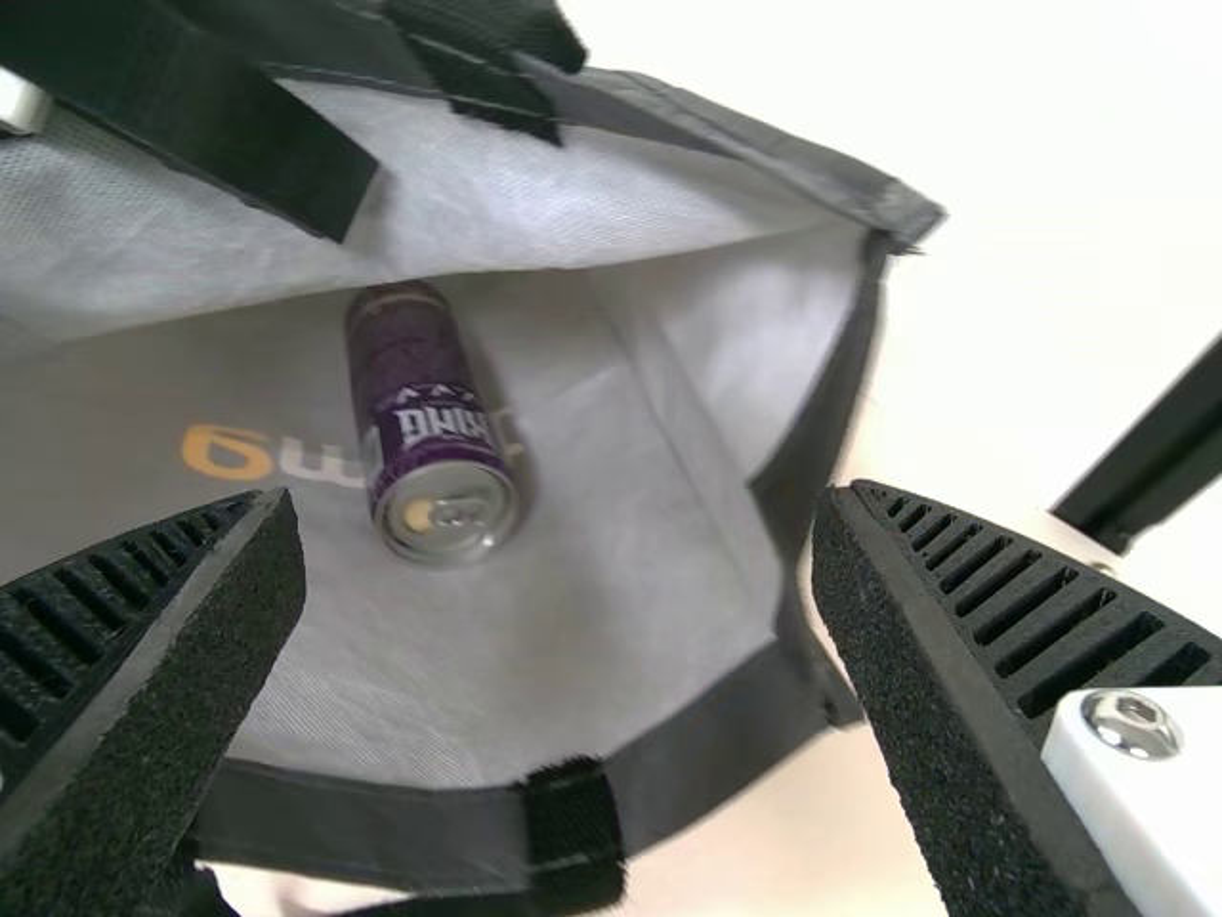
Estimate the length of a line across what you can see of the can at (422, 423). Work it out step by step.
Real size ≈ 5.1 cm
Edges: (361, 444), (481, 404)
Size in the image = √((481 − 361)² + (444 − 404)²) = 126 px
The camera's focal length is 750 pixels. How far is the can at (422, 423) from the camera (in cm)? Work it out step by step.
Depth = focal length × real size ÷ size in the image = 750 × 5.1 ÷ 126 = 30.4 cm
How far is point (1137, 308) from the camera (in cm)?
31.5
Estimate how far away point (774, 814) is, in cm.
30.2
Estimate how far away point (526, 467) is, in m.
0.331
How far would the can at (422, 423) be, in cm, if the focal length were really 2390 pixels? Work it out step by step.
Depth = focal length × real size ÷ size in the image = 2390 × 5.1 ÷ 126 = 96.7 cm
